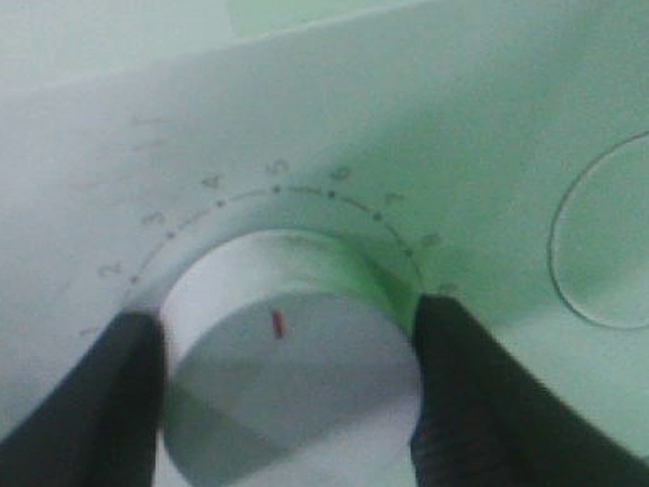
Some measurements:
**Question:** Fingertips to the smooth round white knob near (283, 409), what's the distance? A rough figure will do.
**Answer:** I estimate 0.01 m.

